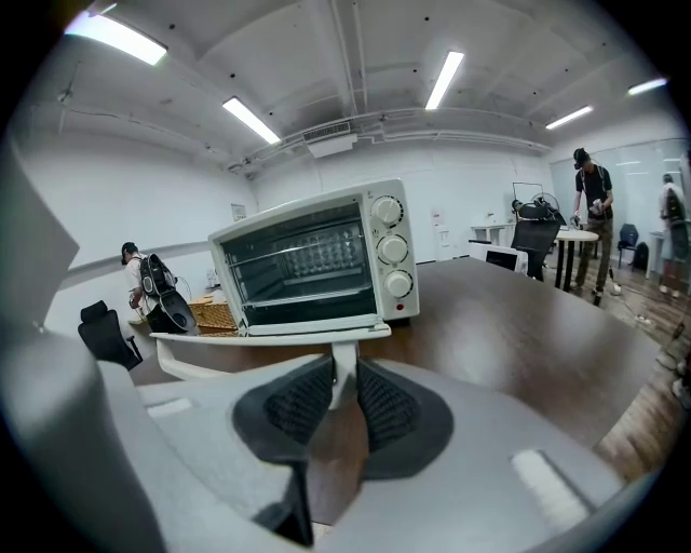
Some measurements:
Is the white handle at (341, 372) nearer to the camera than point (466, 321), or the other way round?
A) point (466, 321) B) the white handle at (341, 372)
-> B
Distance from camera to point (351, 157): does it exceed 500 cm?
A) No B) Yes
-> A
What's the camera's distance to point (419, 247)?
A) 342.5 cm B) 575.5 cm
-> A
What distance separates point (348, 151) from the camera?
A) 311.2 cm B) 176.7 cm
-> A
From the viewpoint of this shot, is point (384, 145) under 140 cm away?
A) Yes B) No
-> B
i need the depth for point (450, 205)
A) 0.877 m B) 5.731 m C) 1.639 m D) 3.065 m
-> D
